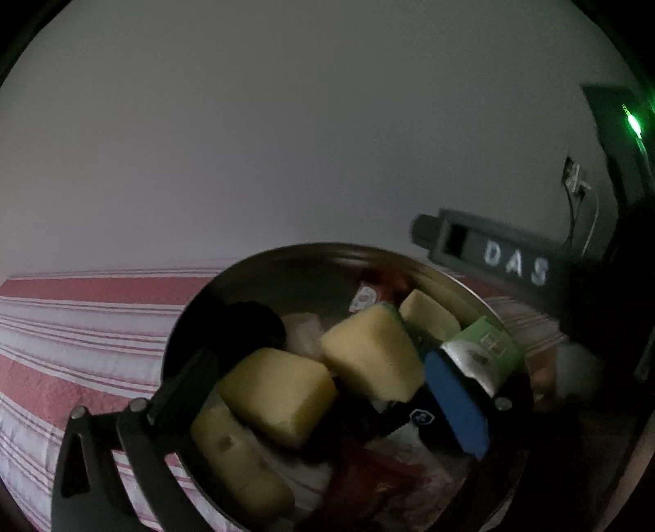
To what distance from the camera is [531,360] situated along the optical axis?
0.226 metres

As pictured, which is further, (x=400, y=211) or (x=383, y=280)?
(x=400, y=211)

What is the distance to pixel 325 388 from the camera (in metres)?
0.146

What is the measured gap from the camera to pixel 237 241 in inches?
12.08

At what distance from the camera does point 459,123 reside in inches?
9.57

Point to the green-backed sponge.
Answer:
[371, 352]

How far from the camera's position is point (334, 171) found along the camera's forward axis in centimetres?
27.3

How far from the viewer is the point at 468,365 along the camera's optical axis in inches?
5.14

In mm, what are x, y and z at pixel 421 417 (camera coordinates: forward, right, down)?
(144, 68, 93)

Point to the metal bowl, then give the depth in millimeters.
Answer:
[254,266], 217 millimeters

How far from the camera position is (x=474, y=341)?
148 millimetres

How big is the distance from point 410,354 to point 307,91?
262 mm

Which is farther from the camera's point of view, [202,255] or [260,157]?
[202,255]

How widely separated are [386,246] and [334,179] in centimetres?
12.4

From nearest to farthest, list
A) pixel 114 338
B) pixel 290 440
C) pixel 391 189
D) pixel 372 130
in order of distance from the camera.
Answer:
pixel 290 440 < pixel 114 338 < pixel 372 130 < pixel 391 189

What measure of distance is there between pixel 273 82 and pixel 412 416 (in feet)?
1.055

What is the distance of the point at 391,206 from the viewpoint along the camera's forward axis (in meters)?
0.310

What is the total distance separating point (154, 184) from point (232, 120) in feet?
0.395

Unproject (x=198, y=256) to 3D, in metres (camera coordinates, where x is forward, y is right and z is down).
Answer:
(0.309, -0.163, -0.031)
